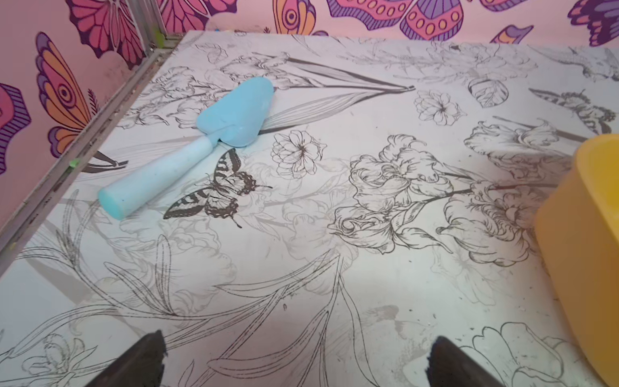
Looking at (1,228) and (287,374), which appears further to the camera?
(1,228)

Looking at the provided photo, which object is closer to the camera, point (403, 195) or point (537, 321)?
point (537, 321)

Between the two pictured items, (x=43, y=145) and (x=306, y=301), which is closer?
(x=306, y=301)

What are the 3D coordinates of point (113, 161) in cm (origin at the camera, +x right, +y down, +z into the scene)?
(-19.1, -2.9, 25.8)

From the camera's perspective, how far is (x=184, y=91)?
334mm

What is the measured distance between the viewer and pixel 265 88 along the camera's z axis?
0.986ft

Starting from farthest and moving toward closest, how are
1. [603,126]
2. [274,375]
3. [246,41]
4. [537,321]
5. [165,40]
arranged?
[165,40] > [246,41] > [603,126] > [537,321] > [274,375]

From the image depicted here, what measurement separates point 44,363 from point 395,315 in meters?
0.216

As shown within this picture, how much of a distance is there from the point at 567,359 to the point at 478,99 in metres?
0.262

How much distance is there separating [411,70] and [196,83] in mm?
283

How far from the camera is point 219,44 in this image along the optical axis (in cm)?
41.0

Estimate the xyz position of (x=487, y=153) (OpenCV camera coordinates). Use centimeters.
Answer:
(17.6, -3.7, 27.8)

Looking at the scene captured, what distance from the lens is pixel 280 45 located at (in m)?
0.408

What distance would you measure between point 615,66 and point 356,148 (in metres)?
0.402

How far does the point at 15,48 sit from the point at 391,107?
1.321ft

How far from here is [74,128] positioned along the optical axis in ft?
1.105

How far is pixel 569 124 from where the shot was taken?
0.310m

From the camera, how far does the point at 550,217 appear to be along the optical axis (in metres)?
0.197

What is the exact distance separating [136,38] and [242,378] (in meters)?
0.513

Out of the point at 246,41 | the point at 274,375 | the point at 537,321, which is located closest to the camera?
the point at 274,375

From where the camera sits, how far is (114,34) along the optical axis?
400mm

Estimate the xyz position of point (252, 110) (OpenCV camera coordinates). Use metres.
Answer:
(-0.060, -0.081, 0.285)

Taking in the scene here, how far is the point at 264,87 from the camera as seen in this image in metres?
0.301
